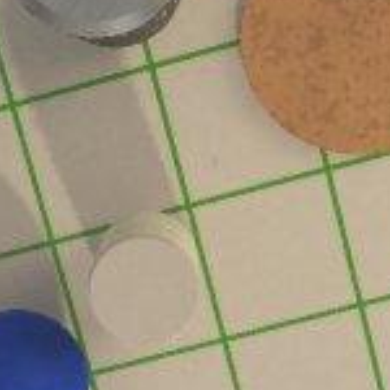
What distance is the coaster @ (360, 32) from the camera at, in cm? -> 42.4
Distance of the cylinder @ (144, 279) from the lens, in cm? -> 36.9
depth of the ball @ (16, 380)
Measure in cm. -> 38.3
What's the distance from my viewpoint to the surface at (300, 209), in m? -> 0.435
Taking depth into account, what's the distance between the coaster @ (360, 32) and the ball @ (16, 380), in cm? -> 18.8
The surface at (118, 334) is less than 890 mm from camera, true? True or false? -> True.
